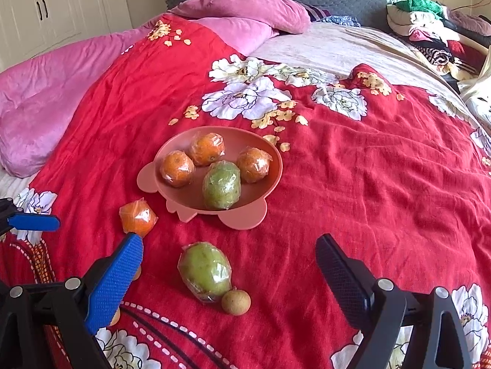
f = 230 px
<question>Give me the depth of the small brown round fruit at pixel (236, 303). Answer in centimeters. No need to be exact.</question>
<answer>About 16 cm.</answer>
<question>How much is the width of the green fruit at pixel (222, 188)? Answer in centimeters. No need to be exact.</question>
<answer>Somewhere near 4 cm.</answer>
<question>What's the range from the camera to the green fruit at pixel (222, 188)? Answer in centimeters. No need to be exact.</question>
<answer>22 cm or so.</answer>
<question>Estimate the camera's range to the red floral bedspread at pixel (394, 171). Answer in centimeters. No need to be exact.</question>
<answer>Looks like 24 cm.</answer>
